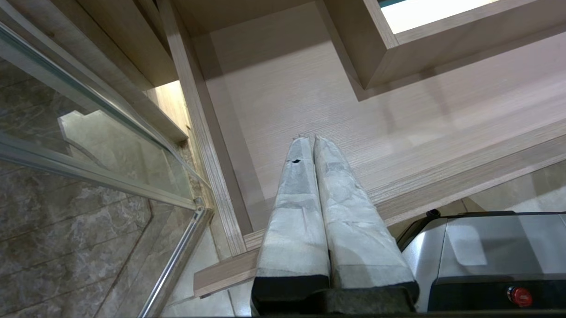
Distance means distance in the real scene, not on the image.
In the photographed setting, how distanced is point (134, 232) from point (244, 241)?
46.5 centimetres

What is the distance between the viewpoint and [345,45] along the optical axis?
1.665ft

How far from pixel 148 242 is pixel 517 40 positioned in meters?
0.832

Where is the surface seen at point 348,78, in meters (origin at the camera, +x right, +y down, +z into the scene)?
(0.111, -0.138, 0.509)

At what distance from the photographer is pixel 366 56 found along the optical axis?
45.1cm

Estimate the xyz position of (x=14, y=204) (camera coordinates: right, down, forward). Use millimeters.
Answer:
(-638, 107, 710)

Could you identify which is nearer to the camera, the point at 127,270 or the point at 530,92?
the point at 530,92

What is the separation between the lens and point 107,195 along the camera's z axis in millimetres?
701

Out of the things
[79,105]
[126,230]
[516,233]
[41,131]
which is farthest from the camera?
[126,230]

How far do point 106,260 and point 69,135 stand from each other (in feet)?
1.527

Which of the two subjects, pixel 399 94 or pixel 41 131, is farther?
pixel 399 94

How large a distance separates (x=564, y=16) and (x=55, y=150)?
0.745 m

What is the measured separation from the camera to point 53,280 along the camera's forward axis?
2.142ft

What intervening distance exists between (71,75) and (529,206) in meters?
0.931

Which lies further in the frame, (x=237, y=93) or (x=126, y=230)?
(x=126, y=230)

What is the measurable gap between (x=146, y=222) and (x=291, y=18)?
53.6 cm

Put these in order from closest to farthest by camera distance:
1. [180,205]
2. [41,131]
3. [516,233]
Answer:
[41,131] < [516,233] < [180,205]

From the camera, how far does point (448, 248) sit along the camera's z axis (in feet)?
1.490

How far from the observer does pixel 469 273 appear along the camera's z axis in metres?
0.446

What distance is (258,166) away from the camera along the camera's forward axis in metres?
0.478

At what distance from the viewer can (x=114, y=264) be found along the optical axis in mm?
654

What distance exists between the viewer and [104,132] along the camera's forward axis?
380mm

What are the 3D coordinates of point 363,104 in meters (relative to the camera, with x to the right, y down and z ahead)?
(0.135, -0.092, 0.500)
